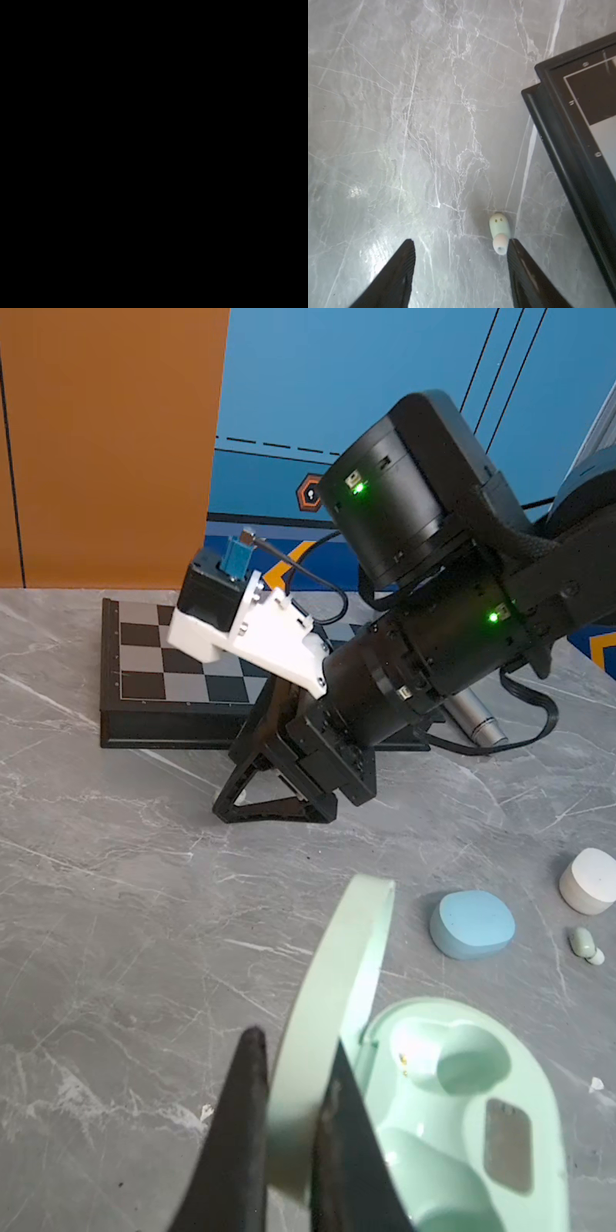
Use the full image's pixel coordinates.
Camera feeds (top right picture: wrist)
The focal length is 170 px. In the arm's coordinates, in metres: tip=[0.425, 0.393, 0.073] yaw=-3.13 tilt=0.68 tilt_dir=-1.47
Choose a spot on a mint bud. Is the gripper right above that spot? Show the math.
Mint bud: pixel (499, 234)
Spot straight below the gripper: (463, 226)
Offset right in the image ≈ 0.028 m
Offset up in the image ≈ -0.002 m
Image right, in the arm's axes = (cos(yaw), sin(yaw)) = (cos(-3.13), sin(-3.13)) = (-1.000, -0.012)
Image up, in the arm's axes = (-sin(yaw), cos(yaw)) = (0.012, -1.000)
Move = offset right · image right + offset up · image up = 0.028 · (-1.000, -0.012) + (-0.002) · (0.012, -1.000) = (-0.028, 0.002) m
Target = tip + move = (0.425, 0.393) + (-0.028, 0.002) = (0.397, 0.395) m
Length of the move = √((-0.028)² + 0.002²) = 0.028 m
Lined up (within 0.02 m)? 0.028 ≥ 0.02, so no
